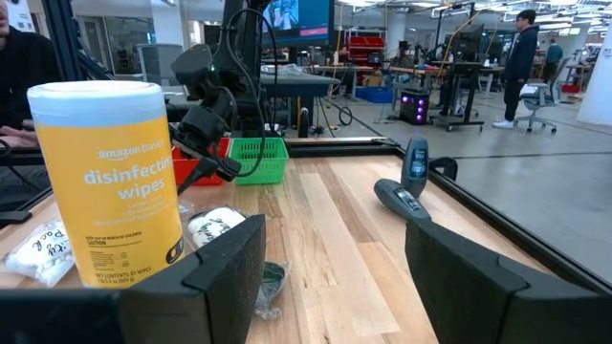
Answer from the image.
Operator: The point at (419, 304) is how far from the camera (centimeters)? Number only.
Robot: 33.0
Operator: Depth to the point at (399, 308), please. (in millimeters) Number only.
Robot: 325
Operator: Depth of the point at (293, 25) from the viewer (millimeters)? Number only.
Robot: 1120
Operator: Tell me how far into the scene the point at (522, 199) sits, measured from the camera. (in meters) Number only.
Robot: 2.560
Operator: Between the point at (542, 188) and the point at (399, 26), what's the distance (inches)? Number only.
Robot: 131.9
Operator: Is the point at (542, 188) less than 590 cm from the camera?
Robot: Yep
